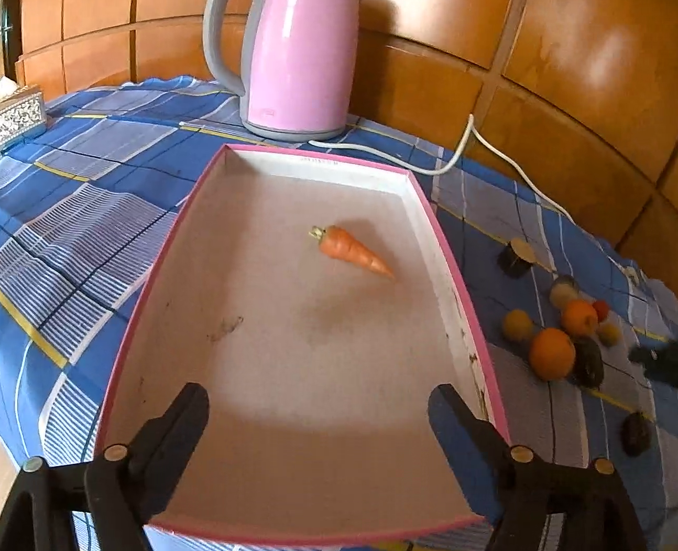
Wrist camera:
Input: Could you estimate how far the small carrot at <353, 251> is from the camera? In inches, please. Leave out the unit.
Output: 8.8
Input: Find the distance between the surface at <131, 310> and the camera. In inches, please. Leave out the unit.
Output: 6.5
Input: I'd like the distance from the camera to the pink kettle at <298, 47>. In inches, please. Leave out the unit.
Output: 11.6
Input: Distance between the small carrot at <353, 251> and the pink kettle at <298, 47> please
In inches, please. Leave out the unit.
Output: 10.1
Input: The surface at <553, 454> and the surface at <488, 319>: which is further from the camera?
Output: surface at <488, 319>
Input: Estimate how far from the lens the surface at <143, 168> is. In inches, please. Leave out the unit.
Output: 11.3
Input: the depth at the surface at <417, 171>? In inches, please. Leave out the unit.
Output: 15.2
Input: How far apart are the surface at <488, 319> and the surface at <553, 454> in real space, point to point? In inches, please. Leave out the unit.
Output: 4.6
